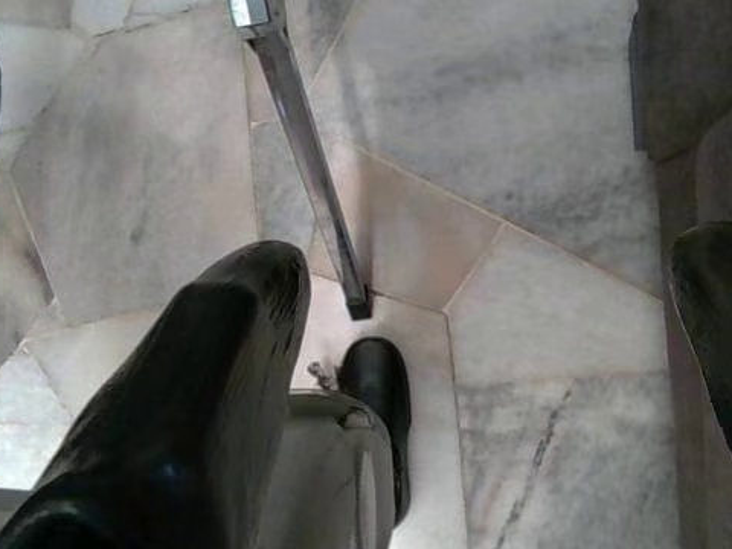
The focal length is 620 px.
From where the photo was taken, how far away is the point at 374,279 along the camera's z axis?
63.6 centimetres

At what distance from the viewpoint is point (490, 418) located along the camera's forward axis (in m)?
0.623

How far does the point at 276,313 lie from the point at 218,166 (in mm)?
600

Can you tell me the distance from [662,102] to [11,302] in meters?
0.673

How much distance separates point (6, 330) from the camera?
0.682m

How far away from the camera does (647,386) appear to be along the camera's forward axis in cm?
60.3

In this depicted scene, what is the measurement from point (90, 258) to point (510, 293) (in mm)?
446

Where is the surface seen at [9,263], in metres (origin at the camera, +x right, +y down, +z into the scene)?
(-0.385, -0.013, 0.681)

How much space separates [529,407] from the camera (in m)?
0.618

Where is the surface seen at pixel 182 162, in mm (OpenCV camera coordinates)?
(-195, -120, 658)

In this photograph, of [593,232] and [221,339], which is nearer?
[221,339]

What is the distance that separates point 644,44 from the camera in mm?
504

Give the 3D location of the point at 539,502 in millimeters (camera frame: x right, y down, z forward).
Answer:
(174, 229, 620)

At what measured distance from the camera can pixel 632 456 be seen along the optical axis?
1.995 feet

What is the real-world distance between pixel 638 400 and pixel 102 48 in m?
0.673

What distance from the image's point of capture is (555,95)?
2.027 ft

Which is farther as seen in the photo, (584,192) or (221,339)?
(584,192)

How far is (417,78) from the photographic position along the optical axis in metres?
0.633

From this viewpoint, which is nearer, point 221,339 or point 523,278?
point 221,339

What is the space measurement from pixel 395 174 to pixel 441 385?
221 mm

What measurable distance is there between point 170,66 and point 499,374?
18.72 inches
